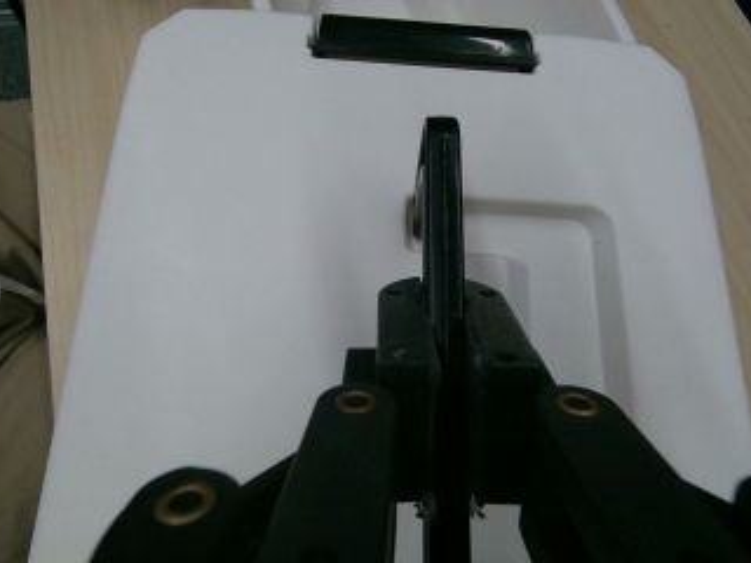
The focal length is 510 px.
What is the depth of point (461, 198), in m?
0.10
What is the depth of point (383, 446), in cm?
6.1
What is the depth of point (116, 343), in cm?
10.4
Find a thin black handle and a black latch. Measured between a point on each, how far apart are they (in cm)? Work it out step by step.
Thin black handle: at (440, 198), depth ≈ 9.6 cm
Black latch: at (421, 43), depth ≈ 14.3 cm
Gap in the image plane ≈ 5.1 cm
Depth gap = 14.3 - 9.6 = 4.7 cm
Straight-line distance = √(gap in the image plane² + depth gap²) = √(5.1² + 4.7²) = 6.9 cm
